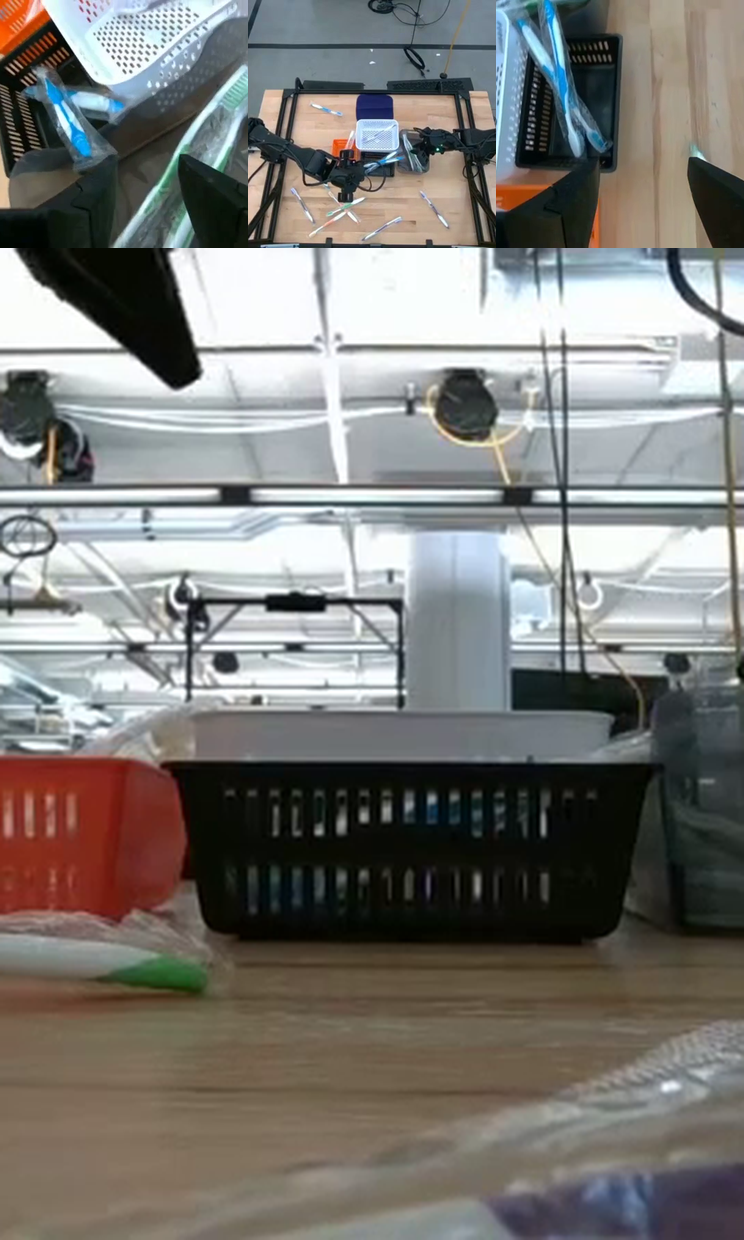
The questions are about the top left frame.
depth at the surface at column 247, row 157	17.4 centimeters
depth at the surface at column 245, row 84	14.4 centimeters
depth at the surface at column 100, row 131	16.3 centimeters
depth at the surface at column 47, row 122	27.1 centimeters
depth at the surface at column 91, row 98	18.2 centimeters
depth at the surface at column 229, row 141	14.7 centimeters
